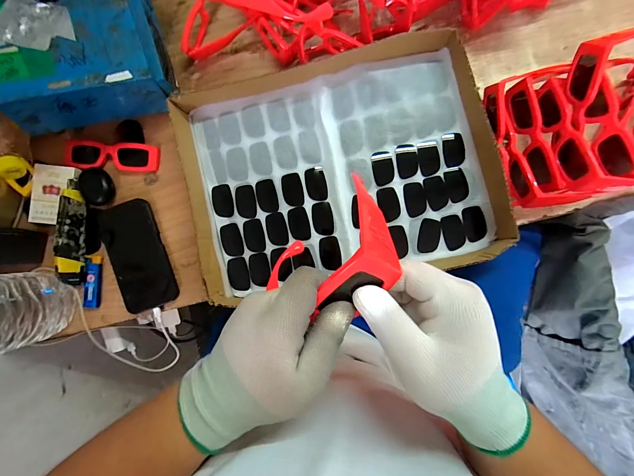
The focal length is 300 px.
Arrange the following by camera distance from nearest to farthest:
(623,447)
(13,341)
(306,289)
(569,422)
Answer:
(306,289) → (13,341) → (623,447) → (569,422)

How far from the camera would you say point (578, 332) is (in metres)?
0.48

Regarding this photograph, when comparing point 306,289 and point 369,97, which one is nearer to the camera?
point 306,289

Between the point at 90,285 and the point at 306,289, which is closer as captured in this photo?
the point at 306,289

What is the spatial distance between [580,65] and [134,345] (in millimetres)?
801

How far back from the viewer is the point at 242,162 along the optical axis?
0.46 m

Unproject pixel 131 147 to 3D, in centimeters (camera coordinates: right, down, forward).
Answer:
(-28.9, -14.1, 47.2)

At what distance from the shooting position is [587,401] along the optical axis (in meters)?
0.47

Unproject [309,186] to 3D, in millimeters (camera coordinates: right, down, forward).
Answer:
(-10, -76, 448)

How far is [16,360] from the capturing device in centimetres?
50.7

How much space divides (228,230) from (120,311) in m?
0.21

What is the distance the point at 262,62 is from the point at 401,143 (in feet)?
0.83

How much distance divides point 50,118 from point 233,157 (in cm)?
23.1

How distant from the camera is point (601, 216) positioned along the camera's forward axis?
1.428ft

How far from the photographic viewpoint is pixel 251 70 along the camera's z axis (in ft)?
1.58

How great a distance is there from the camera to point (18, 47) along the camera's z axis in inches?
14.15

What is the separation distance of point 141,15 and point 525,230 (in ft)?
2.06

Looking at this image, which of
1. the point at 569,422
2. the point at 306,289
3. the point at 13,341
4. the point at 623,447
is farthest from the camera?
the point at 569,422

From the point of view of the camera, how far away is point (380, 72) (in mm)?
433

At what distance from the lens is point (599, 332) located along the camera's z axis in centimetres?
44.4

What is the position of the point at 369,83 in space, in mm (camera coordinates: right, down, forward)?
(76, -222, 436)

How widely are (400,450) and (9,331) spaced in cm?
48.7

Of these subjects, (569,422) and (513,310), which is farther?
(569,422)
